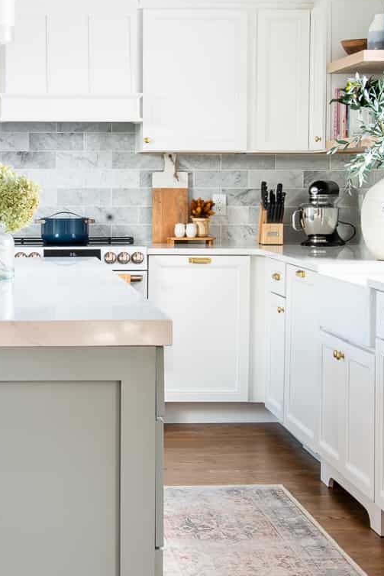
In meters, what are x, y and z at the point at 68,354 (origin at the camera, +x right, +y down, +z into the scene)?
(-0.28, 0.15, 2.21)

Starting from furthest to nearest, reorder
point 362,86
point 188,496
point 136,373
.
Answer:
point 362,86
point 188,496
point 136,373

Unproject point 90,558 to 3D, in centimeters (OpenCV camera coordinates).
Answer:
(-23, 61, 227)

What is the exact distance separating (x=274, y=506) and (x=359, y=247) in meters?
2.14

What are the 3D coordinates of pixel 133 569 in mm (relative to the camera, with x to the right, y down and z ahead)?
(-133, 634, 2270)

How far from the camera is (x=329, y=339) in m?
4.27

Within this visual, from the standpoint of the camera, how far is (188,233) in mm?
5717

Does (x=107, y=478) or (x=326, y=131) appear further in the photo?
(x=326, y=131)

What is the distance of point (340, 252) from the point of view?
18.0 ft

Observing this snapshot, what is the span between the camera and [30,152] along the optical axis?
229 inches

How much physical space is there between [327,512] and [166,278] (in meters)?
1.78

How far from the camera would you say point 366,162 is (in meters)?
4.48

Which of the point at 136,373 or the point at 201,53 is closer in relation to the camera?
the point at 136,373

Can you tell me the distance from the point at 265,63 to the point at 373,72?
1.97 feet

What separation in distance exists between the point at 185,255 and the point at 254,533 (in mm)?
2013

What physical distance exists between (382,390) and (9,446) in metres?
1.81

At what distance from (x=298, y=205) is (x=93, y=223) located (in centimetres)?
124

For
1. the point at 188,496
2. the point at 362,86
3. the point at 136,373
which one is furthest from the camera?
the point at 362,86

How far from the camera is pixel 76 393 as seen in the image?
2231 mm

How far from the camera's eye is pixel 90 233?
5.89 metres

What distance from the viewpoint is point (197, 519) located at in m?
3.80

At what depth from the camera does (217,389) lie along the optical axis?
5461 mm

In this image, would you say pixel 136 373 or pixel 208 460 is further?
pixel 208 460
